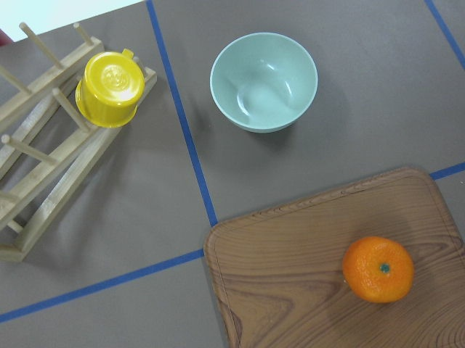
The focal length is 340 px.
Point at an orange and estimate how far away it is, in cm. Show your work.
Pixel: (378, 270)
Edges: (378, 236), (378, 302)
Size in the image = 302 - 236 = 66 px
Real size: about 6.9 cm
Depth = focal length * real size / size in the image = 340 * 6.9 / 66 = 35.5 cm
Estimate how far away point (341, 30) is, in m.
0.499
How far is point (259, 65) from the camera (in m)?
0.474
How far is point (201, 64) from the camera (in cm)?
50.3
